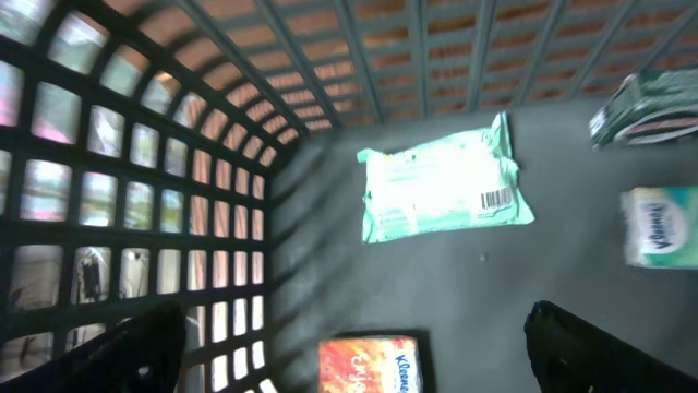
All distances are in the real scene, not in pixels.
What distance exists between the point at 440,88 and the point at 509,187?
0.293 feet

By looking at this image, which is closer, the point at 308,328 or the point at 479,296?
the point at 479,296

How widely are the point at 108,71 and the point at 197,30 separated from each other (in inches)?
1.91

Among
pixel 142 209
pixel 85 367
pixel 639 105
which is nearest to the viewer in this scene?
pixel 85 367

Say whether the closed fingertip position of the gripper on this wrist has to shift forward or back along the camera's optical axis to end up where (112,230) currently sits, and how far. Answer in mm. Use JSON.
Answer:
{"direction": "forward", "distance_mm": 80}

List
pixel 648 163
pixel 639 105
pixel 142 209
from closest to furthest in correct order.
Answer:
pixel 142 209
pixel 639 105
pixel 648 163

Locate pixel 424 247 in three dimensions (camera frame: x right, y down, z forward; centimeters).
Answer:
(5.9, 4.0, 28.6)

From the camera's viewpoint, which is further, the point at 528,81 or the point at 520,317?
the point at 520,317

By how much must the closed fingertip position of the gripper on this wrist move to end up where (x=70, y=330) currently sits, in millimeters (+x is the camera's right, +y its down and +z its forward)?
(-121, 24, 56)

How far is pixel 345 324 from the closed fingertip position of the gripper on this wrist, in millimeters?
207

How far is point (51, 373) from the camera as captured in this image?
0.202ft

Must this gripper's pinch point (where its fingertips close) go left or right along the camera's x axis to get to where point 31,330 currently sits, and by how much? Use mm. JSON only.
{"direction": "left", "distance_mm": 126}

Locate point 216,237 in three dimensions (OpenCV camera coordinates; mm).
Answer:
(-95, 28, 248)

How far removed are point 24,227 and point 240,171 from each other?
15.0 centimetres

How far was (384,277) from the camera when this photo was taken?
0.950ft

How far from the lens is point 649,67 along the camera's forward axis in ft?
0.752

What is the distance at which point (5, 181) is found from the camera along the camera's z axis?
13.5 centimetres

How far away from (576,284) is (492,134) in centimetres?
12.5

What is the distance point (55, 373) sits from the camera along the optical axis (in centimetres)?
6.1

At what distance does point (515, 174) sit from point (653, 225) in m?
0.090

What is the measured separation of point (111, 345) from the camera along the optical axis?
7.1 centimetres

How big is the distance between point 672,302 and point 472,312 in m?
0.132

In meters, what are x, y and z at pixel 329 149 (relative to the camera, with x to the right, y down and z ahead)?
(-0.019, -0.043, 0.317)

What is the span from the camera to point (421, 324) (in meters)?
0.276

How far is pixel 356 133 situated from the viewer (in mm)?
308

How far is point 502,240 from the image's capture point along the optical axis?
273 millimetres

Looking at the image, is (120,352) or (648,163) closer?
(120,352)
